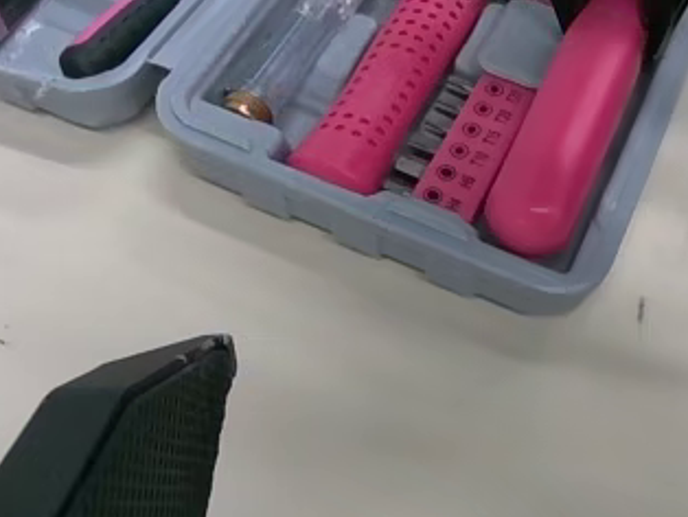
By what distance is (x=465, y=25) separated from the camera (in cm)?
24.4

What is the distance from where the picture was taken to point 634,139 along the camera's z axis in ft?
0.70

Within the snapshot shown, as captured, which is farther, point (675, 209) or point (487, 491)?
point (675, 209)

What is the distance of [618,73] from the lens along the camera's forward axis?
21.4 cm

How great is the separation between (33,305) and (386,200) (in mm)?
85

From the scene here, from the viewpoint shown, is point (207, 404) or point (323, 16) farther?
point (323, 16)

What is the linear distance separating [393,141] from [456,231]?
0.121 feet

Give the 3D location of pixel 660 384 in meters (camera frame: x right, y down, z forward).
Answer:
(0.076, 0.030, 0.197)

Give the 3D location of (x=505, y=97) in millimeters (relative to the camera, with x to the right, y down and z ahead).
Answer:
(43, -43, 225)

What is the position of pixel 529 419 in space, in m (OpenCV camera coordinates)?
(0.042, 0.037, 0.193)

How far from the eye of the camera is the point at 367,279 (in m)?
0.21

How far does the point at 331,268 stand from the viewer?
0.21 meters

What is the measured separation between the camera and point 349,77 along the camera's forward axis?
0.24 metres

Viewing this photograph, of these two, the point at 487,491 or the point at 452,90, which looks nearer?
the point at 487,491

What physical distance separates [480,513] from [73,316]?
10.4cm

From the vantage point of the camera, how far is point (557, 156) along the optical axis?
0.20 metres

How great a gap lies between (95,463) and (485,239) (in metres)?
0.15

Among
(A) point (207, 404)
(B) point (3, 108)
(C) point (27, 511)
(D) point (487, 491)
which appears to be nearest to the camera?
(C) point (27, 511)

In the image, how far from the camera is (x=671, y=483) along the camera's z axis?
0.606ft

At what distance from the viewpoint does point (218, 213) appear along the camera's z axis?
223mm

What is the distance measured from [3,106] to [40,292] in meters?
0.06

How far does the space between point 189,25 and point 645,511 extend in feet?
0.56

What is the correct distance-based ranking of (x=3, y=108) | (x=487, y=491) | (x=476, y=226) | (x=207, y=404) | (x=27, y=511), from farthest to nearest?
(x=3, y=108) > (x=476, y=226) > (x=487, y=491) > (x=207, y=404) > (x=27, y=511)
